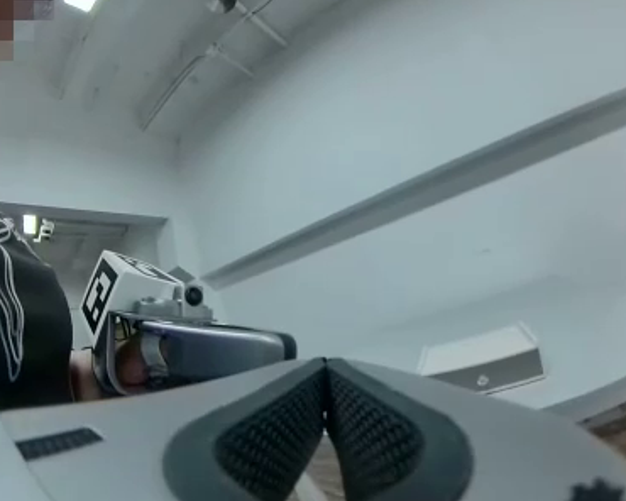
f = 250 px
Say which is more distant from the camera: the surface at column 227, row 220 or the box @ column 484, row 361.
The surface at column 227, row 220

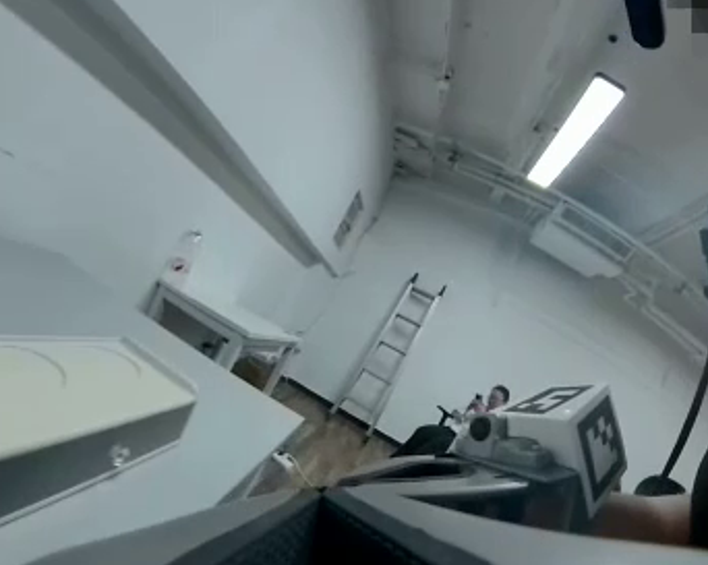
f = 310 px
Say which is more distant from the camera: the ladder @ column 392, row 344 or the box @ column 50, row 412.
The ladder

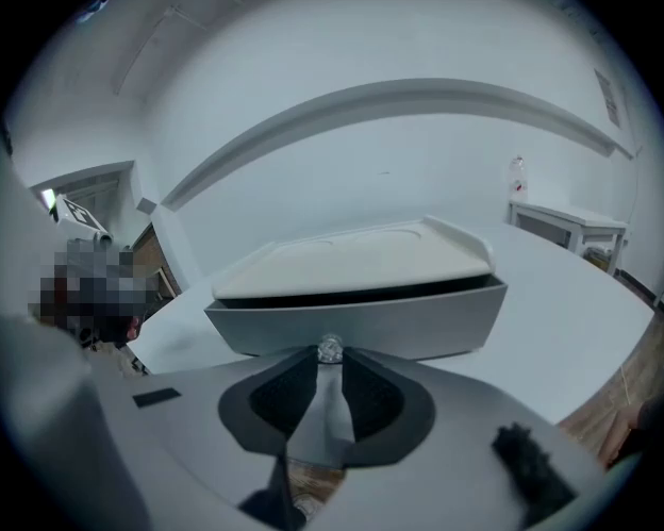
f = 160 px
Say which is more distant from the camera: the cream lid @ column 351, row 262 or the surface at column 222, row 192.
The surface at column 222, row 192

